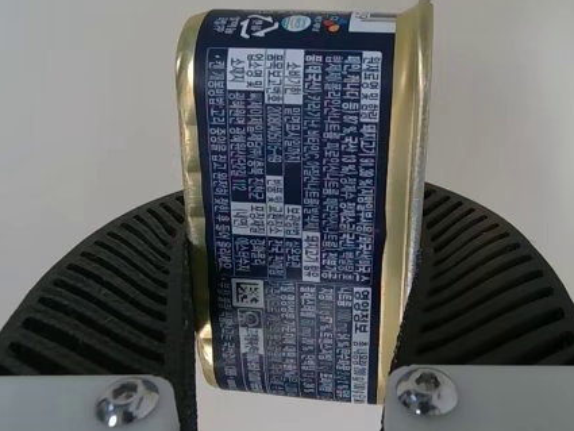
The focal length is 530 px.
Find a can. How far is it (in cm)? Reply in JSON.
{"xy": [303, 106], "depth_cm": 9.1}
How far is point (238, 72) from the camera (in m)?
0.091
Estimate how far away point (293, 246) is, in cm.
9.9
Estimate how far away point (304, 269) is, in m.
0.100
